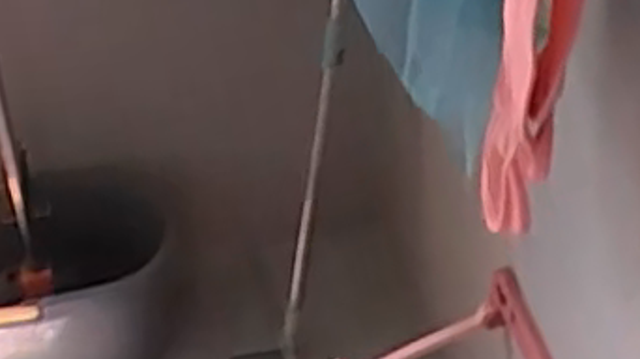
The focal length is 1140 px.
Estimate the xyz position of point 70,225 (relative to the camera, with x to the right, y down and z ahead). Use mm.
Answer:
(-356, 66, 1609)

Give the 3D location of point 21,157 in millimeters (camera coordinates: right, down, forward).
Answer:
(-425, -30, 1595)

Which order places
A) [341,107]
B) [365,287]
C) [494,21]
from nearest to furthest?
[494,21]
[341,107]
[365,287]

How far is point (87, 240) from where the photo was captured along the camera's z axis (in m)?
1.583

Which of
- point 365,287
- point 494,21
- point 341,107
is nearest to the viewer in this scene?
point 494,21

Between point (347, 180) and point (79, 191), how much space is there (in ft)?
1.252

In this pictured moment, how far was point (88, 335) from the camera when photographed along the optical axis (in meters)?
1.610

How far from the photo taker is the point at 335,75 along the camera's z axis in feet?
4.861

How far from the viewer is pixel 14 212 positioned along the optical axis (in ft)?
5.264

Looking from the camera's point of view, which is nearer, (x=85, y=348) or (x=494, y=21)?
(x=494, y=21)

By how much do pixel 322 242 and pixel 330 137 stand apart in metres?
0.191

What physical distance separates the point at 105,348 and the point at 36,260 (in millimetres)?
163

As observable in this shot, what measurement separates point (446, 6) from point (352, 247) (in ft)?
2.832

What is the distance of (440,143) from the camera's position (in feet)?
4.988

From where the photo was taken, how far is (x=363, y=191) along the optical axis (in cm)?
162.5

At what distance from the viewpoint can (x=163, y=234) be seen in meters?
1.539

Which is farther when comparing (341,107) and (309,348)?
(309,348)

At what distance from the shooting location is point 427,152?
154.2cm

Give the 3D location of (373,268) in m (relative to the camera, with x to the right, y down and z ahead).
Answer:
(0.077, 0.129, 1.688)

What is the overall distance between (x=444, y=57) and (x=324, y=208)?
31.82 inches

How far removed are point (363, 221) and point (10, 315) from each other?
0.513m

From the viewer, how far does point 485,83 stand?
0.866 meters

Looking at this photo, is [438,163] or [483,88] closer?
[483,88]
